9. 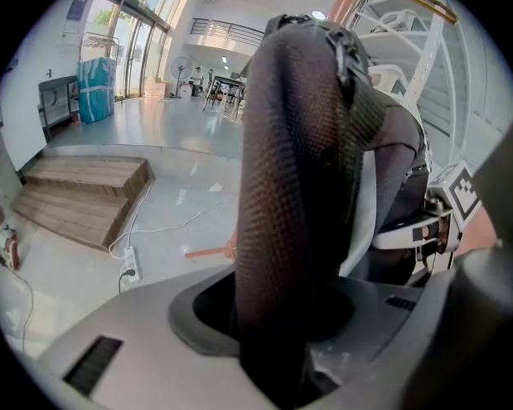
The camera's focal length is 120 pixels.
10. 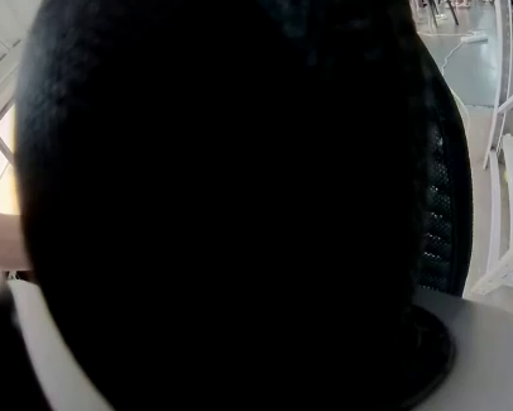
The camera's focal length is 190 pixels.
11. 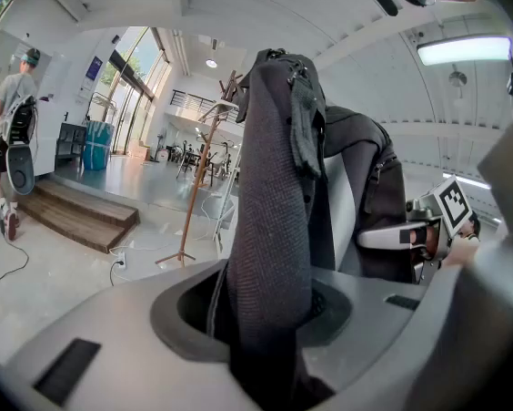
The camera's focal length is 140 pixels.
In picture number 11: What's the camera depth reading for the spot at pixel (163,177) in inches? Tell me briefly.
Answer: Looks like 113.3 inches.
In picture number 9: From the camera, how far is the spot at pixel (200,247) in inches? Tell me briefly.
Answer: The camera is 27.0 inches from the spot at pixel (200,247).
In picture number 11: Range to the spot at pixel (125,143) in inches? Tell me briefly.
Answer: Looks like 135.8 inches.
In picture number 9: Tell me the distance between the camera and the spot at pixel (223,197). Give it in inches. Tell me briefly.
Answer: I'd estimate 40.0 inches.
